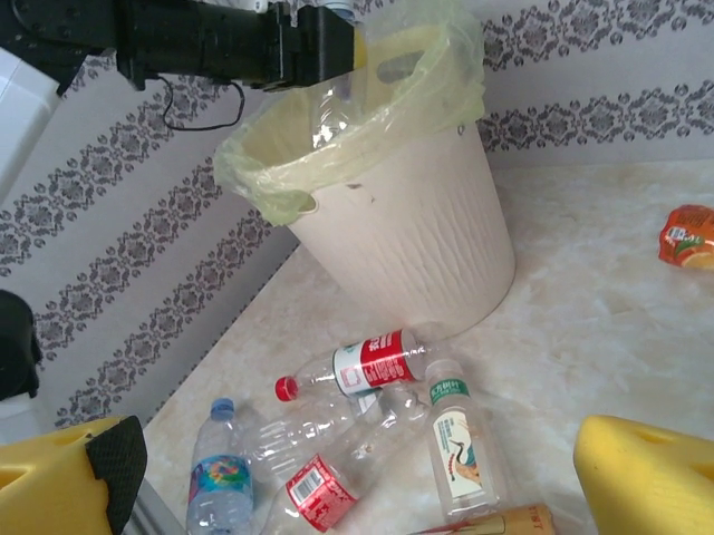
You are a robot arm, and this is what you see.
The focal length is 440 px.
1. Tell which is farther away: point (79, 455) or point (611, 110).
point (611, 110)
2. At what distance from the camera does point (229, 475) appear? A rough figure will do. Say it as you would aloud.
forty-nine centimetres
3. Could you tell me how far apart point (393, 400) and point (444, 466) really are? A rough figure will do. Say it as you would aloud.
thirteen centimetres
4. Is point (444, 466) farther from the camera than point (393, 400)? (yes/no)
no
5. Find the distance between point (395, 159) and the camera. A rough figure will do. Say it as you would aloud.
thirty-eight centimetres
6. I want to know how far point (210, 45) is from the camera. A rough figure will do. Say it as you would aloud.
thirty-four centimetres
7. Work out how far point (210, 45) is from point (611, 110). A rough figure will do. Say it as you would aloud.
fifty centimetres
